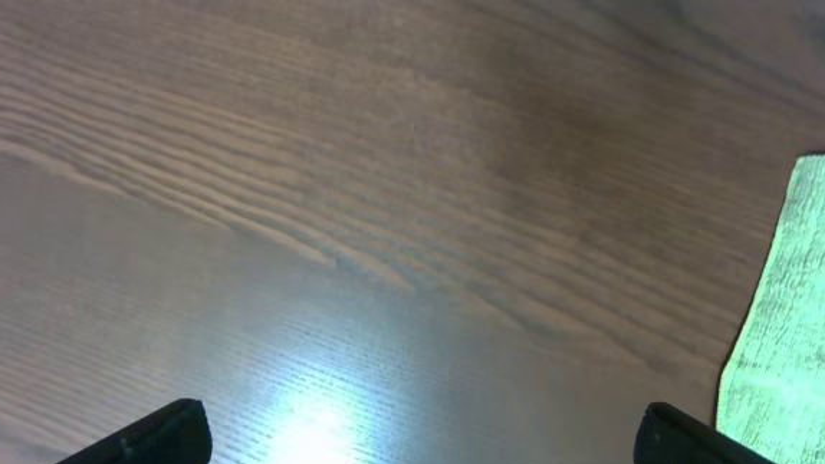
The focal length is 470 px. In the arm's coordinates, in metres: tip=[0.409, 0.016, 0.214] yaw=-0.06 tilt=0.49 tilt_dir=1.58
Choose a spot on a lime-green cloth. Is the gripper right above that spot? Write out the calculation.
Lime-green cloth: at (795, 401)
Spot straight below the gripper: (426, 321)
Error right in the image ≈ 0.244 m
Error up in the image ≈ -0.050 m
Image right, in the arm's axes = (cos(yaw), sin(yaw)) = (cos(-0.06), sin(-0.06)) = (0.998, -0.060)
Image up, in the arm's axes = (-sin(yaw), cos(yaw)) = (0.060, 0.998)
Move = error right × image right + error up × image up = 0.244 × (0.998, -0.060) + (-0.050) × (0.060, 0.998) = (0.241, -0.065) m
Target = tip + move = (0.409, 0.016) + (0.241, -0.065) = (0.650, -0.049) m
Distance to move = √(0.241² + (-0.065)²) = 0.250 m
Lined up (within 0.02 m)? 0.250 ≥ 0.02, so no
